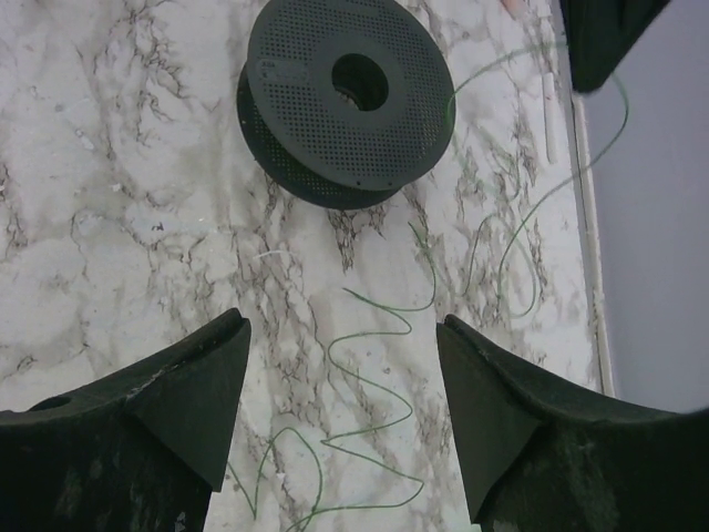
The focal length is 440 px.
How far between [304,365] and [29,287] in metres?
0.223

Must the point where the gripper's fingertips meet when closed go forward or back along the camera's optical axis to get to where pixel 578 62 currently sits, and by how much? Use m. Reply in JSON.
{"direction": "forward", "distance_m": 0.095}

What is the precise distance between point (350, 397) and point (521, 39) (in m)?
0.510

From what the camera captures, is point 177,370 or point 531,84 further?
point 531,84

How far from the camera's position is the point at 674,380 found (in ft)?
1.607

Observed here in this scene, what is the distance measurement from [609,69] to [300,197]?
266 mm

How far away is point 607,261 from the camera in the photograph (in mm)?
569

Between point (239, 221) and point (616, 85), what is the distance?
515 mm

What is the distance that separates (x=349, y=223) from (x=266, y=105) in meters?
0.138

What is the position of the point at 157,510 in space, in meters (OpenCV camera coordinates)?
(-0.039, 0.047, 0.084)

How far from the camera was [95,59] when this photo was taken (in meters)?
0.364

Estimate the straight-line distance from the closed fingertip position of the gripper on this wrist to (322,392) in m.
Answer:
0.266

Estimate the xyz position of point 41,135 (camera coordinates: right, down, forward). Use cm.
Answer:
(-25.1, -10.6, 34.0)

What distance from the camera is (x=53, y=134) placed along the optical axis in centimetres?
34.4

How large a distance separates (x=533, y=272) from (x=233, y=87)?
388 millimetres

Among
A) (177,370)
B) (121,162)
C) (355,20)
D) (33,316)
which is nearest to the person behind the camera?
(177,370)

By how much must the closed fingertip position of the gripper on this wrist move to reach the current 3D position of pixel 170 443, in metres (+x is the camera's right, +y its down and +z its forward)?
(-0.033, 0.017, -0.060)

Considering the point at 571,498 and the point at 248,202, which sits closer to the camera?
the point at 571,498

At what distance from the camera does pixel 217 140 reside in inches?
15.54

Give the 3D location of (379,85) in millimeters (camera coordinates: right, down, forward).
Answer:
(20, -171, 405)

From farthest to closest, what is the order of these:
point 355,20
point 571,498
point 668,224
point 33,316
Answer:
point 668,224 > point 355,20 > point 33,316 > point 571,498

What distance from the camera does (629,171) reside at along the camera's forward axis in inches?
21.40

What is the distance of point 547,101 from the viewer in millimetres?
573

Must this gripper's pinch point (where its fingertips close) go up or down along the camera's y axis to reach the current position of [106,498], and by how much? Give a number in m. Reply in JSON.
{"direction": "down", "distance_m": 0.017}

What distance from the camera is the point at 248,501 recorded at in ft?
1.177

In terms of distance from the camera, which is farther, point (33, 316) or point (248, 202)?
point (248, 202)

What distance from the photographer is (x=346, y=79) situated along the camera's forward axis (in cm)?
40.8
